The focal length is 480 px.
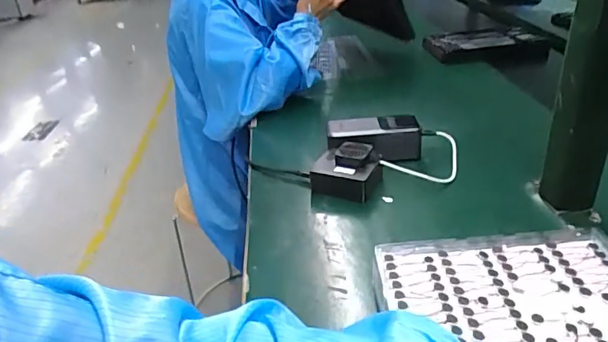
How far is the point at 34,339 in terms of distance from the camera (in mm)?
261

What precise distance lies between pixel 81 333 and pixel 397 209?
398 millimetres

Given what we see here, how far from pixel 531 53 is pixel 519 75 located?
0.185ft

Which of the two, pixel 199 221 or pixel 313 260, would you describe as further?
pixel 199 221

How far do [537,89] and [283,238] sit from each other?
861mm

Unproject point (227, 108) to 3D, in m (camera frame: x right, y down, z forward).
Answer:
(-0.141, -0.114, 0.886)

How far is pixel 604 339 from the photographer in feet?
1.178

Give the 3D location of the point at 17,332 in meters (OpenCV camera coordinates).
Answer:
(-0.154, 0.087, 0.259)

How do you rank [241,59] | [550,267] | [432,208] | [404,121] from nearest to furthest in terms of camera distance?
[550,267] < [432,208] < [404,121] < [241,59]

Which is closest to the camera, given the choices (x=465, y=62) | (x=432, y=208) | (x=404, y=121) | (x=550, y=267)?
(x=550, y=267)

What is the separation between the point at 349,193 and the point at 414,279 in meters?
0.198

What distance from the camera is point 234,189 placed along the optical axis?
1.108m

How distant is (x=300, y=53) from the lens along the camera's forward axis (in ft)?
2.978

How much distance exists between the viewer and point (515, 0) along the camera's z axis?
69.45 inches

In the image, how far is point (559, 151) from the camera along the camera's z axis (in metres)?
0.533

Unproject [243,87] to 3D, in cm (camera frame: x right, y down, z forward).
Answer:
(-10.7, -14.8, 86.1)

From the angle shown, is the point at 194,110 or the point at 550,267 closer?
the point at 550,267

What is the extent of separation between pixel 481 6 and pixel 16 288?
185.3 cm

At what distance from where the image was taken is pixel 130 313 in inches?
12.19

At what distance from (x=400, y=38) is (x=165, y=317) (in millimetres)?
1004

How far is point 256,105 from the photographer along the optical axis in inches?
34.19

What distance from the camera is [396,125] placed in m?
0.679

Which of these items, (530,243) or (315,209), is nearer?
(530,243)
